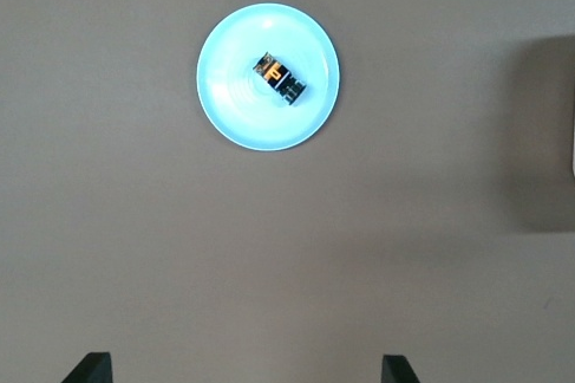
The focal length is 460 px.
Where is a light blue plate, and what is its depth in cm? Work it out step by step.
Pixel: (241, 104)
Endpoints: (268, 4), (268, 150)
Size in pixels = 150 − 4 = 146 px
Physical size ≈ 18.6 cm
Distance from the camera = focal length × physical size / size in pixels = 460 × 18.6 / 146 = 58.6 cm
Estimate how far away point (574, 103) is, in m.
0.597
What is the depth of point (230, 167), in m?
0.633
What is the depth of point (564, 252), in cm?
63.1
